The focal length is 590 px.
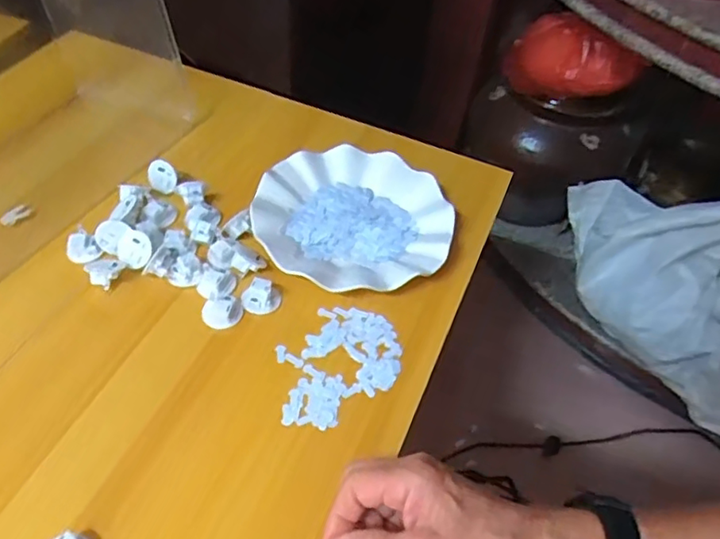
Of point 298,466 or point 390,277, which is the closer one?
point 298,466

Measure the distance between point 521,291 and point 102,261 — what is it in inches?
33.77

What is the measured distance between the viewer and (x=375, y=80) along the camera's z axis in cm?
129.4

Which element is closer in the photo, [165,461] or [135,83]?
[165,461]

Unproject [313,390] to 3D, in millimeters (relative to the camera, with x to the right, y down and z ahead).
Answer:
(-36, 94, 452)

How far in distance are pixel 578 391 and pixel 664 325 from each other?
229 millimetres

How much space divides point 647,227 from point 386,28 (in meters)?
0.65

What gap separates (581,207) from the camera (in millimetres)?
1070

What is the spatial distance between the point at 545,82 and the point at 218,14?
0.59m

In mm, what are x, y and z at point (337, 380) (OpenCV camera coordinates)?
(-18, 87, 458)

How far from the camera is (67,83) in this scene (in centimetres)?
65.8

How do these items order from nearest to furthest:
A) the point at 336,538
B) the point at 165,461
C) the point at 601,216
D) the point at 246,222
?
1. the point at 336,538
2. the point at 165,461
3. the point at 246,222
4. the point at 601,216

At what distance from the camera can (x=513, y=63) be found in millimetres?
1103

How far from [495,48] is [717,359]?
2.204ft

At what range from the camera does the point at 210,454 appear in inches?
16.60

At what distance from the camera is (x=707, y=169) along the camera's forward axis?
4.049 feet

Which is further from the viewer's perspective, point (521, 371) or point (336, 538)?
point (521, 371)

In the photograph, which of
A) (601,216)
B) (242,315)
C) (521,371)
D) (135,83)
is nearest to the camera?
(242,315)

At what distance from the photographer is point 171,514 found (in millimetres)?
393

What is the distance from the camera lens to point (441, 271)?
1.732 feet

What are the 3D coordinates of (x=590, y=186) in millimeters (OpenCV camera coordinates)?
(400, -144, 1043)

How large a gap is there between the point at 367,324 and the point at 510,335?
719 mm

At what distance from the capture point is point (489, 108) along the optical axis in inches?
46.28
